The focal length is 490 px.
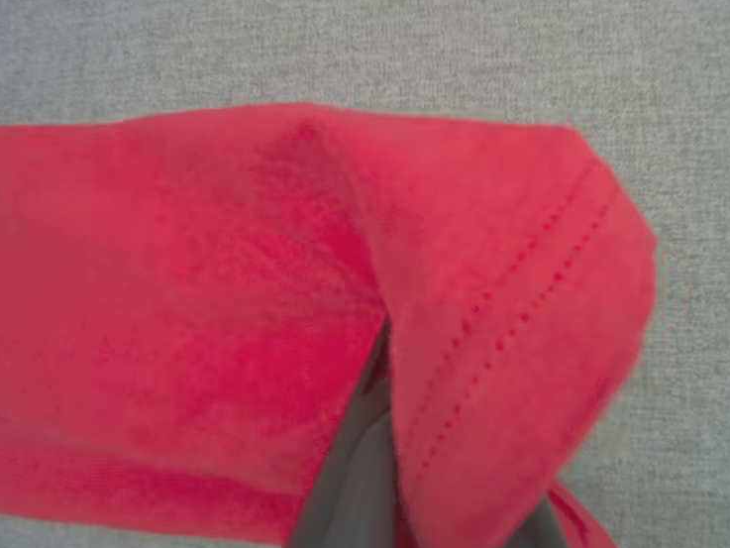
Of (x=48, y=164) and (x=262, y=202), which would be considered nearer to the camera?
(x=262, y=202)

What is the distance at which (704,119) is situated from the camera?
0.125 m

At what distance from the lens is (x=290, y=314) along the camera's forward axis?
0.143 m

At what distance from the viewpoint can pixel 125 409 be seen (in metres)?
0.157

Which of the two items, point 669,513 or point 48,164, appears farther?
point 48,164

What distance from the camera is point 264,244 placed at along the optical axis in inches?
5.55

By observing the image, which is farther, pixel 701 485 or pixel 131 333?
pixel 131 333

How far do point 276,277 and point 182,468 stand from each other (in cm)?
6.7

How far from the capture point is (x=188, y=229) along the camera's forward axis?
14.8 cm

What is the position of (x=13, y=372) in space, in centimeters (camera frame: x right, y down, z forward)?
(-11.7, 3.3, 16.8)

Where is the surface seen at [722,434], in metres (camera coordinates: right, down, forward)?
(0.093, 0.042, 0.118)

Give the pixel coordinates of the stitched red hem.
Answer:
(527, 313)

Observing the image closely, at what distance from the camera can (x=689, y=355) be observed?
121 millimetres

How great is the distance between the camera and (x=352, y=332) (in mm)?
135

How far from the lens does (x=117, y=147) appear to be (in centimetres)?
15.5

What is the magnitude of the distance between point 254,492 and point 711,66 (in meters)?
0.181

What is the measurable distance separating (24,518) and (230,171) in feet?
0.474
